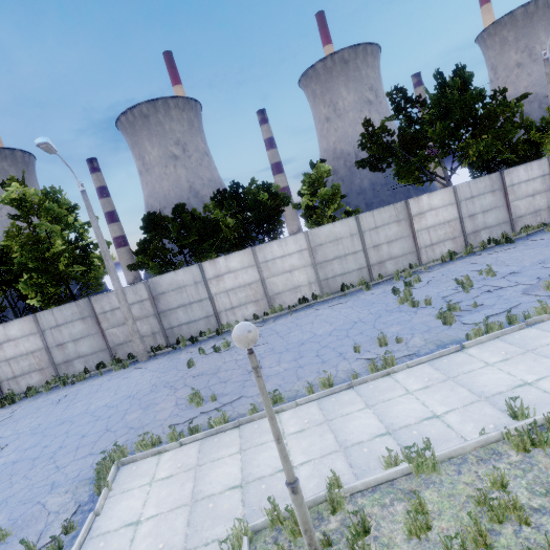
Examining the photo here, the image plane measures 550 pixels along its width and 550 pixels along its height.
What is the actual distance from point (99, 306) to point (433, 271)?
1697cm

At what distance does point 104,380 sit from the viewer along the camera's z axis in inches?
595

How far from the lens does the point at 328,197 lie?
22.8 m

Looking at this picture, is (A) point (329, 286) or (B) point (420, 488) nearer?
(B) point (420, 488)

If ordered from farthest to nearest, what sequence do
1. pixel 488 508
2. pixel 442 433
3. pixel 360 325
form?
pixel 360 325 > pixel 442 433 > pixel 488 508

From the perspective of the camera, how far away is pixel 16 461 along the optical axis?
9851mm

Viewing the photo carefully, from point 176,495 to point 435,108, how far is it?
23950 millimetres

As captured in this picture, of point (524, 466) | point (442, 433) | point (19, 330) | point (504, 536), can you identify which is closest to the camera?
point (504, 536)

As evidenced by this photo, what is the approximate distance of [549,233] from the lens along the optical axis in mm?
17892

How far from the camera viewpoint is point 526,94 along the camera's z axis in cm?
2076

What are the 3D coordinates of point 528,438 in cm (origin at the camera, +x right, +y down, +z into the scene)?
(392, 254, 533)

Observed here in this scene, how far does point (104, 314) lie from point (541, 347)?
17.4 meters

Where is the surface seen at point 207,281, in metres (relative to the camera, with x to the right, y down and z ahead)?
(-3.57, 0.34, 17.58)

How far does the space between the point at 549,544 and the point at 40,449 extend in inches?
484

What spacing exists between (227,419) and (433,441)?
4748 millimetres

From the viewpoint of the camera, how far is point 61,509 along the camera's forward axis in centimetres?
710

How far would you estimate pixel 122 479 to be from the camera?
24.7 feet

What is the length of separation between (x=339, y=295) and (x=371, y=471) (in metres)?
12.1

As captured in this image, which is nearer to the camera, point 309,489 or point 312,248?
point 309,489

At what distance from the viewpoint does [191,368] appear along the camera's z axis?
13432 mm

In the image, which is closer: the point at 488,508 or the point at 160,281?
the point at 488,508

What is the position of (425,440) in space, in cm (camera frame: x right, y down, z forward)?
(271, 299, 615)

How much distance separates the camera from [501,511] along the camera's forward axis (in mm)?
4406
